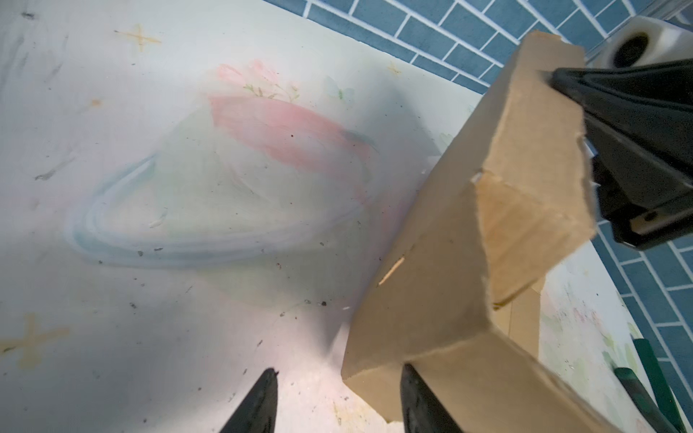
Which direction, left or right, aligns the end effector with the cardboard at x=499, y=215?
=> Right
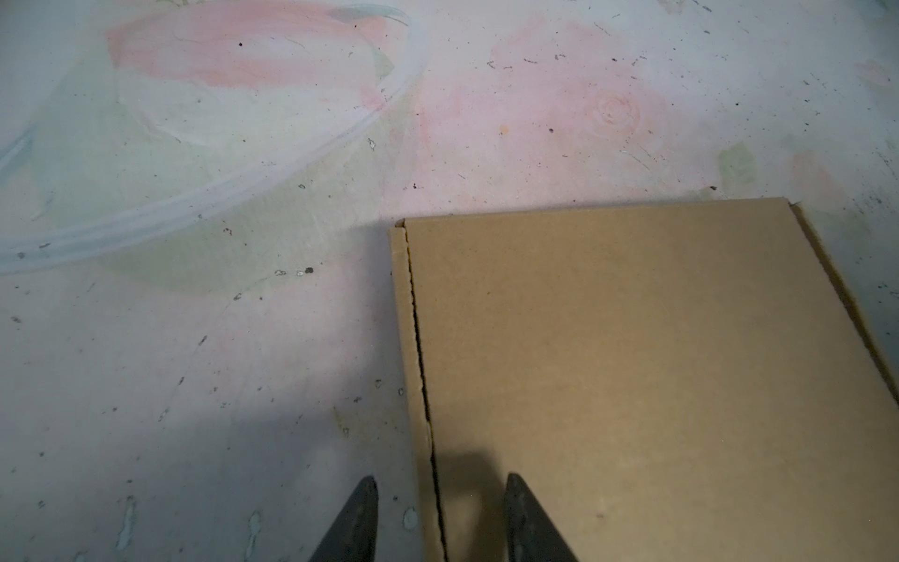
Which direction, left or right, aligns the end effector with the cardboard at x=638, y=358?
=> Right
